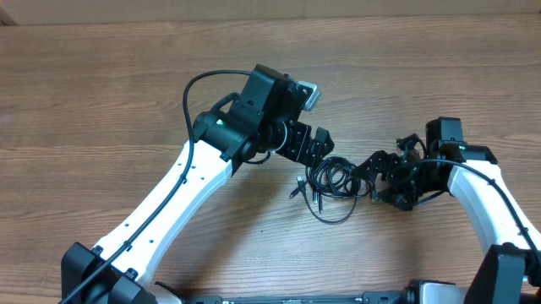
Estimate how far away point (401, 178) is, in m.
0.734
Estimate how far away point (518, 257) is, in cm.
42.1
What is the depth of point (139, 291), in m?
0.388
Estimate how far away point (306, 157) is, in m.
0.644
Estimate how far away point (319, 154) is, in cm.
63.3
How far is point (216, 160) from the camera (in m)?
0.475
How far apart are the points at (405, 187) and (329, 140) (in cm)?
19.1
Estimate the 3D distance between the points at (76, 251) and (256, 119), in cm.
27.4
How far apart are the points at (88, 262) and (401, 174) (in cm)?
55.9
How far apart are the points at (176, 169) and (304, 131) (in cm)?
23.8
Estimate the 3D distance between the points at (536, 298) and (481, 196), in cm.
13.4
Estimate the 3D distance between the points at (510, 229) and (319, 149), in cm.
28.3
